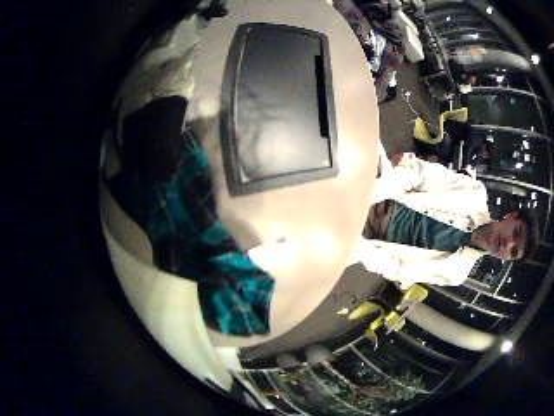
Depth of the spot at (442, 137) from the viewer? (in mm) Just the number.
1319
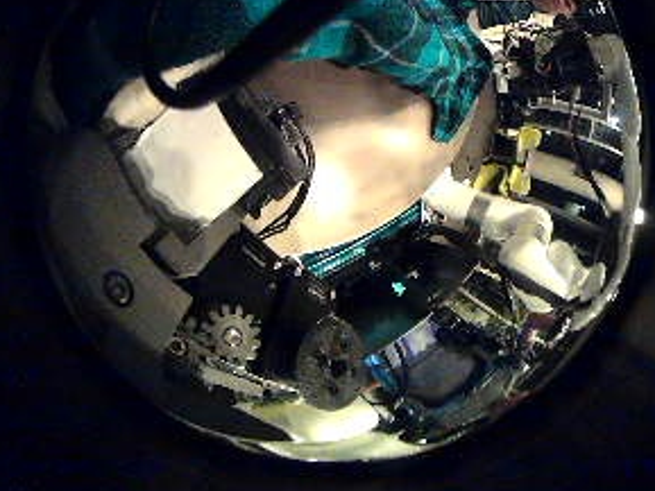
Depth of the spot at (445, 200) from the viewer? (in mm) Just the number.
361
